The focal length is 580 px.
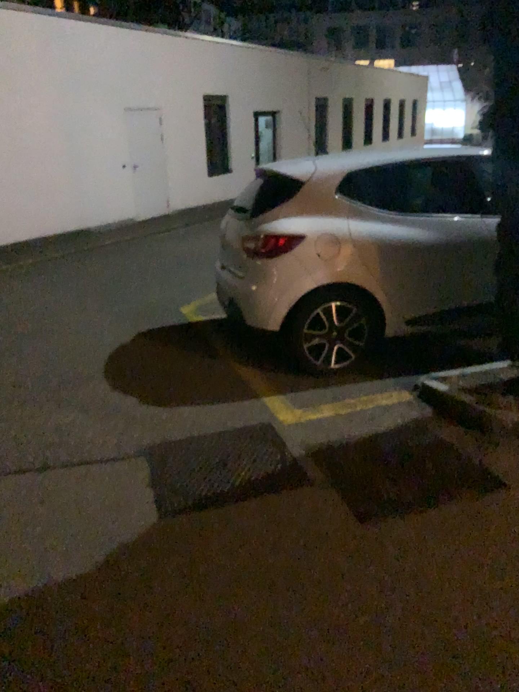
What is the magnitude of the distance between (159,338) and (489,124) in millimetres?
2978

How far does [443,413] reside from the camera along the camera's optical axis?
3213 mm

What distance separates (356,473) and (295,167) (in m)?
2.11

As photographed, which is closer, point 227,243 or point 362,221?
point 362,221

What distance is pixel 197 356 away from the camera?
173 inches

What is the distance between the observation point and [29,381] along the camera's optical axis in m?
4.05

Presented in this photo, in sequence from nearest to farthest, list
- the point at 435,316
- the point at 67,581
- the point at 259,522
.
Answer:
the point at 67,581 → the point at 259,522 → the point at 435,316

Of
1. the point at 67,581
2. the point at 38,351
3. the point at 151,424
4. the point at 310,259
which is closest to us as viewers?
the point at 67,581

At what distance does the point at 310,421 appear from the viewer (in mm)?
3289

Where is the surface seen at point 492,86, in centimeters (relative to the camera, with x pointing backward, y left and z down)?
(-279, -112, -121)

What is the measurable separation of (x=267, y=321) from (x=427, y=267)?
110cm

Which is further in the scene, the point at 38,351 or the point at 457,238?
the point at 38,351

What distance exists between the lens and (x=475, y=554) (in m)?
2.13

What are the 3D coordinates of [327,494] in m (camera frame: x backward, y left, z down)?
(-2.56, -0.30, 0.69)

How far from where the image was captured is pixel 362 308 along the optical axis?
3.82m

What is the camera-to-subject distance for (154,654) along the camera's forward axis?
1803 millimetres

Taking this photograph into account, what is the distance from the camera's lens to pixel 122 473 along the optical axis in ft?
9.31

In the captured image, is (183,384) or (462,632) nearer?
(462,632)

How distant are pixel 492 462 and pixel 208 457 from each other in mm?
1365

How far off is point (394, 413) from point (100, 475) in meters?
1.65

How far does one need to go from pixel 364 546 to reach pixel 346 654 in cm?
51

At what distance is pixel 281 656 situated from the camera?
1765mm

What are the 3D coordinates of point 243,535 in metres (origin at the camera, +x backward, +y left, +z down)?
(-2.32, 0.06, 0.79)
